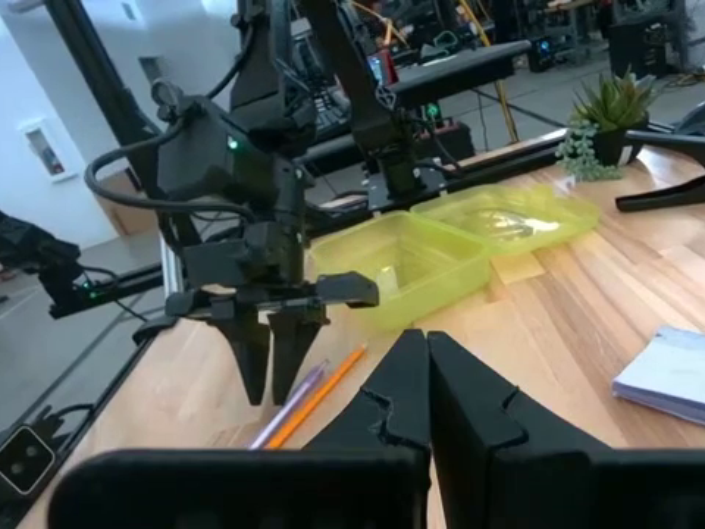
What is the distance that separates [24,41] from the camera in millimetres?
4262

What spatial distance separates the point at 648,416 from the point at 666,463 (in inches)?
11.20

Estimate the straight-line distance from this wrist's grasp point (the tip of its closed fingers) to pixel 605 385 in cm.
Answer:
24.6

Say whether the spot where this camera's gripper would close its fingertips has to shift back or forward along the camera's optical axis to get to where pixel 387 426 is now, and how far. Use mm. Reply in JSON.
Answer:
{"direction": "back", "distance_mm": 45}

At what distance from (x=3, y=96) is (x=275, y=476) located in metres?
5.396

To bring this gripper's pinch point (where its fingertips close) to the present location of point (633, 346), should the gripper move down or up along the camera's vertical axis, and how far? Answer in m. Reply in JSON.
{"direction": "down", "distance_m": 0.038}

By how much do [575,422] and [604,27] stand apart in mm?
5136

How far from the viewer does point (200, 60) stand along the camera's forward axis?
15.404ft

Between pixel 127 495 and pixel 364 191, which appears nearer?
pixel 127 495

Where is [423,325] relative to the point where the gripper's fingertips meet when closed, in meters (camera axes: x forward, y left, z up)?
(0.325, -0.048, -0.037)

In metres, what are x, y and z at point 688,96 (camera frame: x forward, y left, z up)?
(3.322, -2.478, 1.241)

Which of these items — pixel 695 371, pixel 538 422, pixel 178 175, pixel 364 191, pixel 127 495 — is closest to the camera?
pixel 127 495

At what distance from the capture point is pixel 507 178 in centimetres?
72.2

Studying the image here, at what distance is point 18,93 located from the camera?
169.45 inches

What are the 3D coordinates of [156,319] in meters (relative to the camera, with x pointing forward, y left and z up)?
(0.652, 0.260, -0.074)

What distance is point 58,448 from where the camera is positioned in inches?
17.12

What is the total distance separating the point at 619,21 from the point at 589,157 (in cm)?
450.7

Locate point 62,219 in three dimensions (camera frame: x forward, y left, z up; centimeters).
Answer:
(461.4, 270.8, 41.9)

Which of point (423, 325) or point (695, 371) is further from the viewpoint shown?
point (423, 325)

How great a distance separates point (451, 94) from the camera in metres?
1.120

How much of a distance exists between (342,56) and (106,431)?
1.646ft

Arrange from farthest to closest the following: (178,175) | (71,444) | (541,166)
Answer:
(541,166) > (71,444) > (178,175)

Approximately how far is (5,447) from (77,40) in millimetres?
521

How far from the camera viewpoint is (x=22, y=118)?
4.352 m

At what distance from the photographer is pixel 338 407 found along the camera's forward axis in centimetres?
37.0

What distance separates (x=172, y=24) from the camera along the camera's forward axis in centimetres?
455.2
